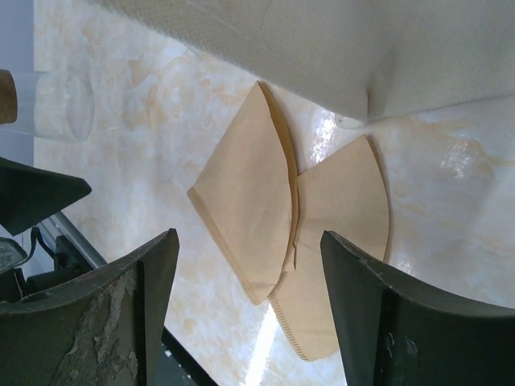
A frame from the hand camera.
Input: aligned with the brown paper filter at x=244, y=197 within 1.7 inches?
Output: No.
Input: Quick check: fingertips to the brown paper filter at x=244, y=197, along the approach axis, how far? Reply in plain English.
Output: Along the tool axis, the brown paper filter at x=244, y=197 sits beyond the tool tip by 7.0 centimeters.
